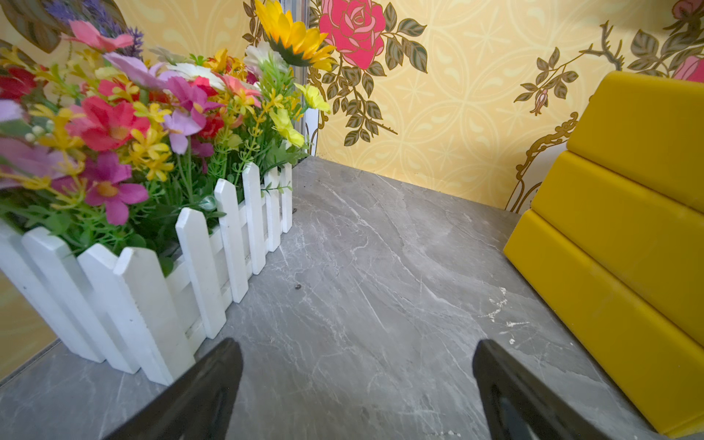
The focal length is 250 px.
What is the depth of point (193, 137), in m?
0.17
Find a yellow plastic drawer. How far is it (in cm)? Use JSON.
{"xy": [641, 362], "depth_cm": 20.5}
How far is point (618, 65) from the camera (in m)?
0.37
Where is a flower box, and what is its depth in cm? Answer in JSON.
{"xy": [135, 318], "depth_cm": 13.5}
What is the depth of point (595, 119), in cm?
24.4
